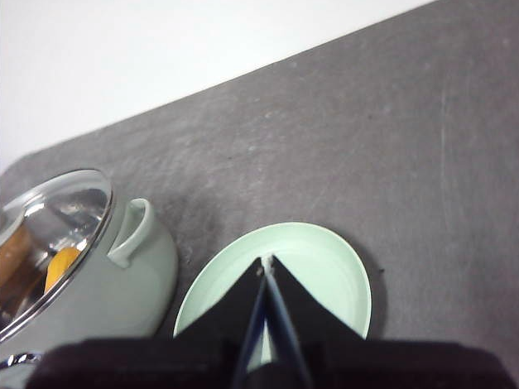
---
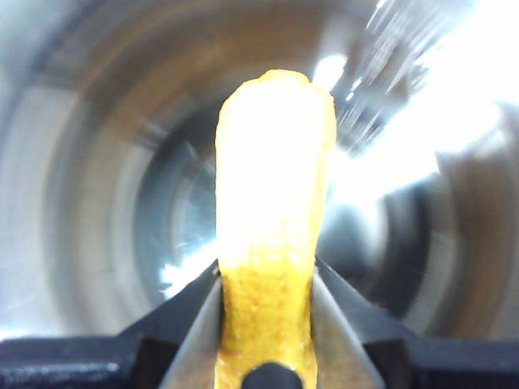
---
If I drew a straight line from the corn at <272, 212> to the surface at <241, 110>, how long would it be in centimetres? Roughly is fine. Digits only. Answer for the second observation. 3
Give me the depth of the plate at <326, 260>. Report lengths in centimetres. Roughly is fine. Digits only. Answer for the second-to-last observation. 37
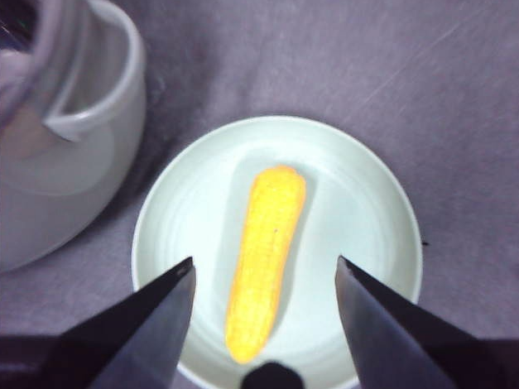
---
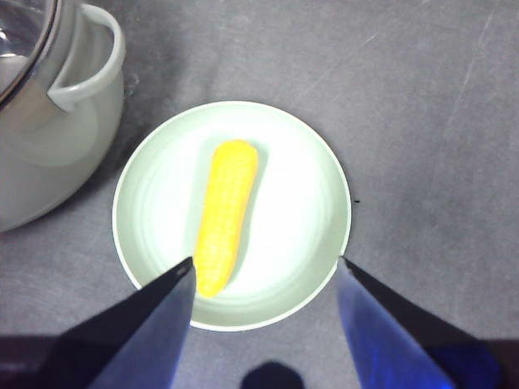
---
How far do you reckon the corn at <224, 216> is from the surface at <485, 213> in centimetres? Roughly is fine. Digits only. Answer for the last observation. 24
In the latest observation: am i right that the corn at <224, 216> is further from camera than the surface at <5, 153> Yep
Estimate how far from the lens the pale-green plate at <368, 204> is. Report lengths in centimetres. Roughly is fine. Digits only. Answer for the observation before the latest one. 28
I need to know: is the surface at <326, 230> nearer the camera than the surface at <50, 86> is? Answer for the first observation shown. Yep
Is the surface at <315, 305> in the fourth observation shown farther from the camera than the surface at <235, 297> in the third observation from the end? Yep
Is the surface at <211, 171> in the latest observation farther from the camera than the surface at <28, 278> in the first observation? Nope
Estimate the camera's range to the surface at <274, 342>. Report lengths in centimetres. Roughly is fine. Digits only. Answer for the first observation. 11
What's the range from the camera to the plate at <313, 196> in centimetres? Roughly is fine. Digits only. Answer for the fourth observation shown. 34
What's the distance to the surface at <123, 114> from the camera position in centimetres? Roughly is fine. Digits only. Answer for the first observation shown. 92
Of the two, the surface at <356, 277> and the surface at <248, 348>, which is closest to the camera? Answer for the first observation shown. surface at <248, 348>
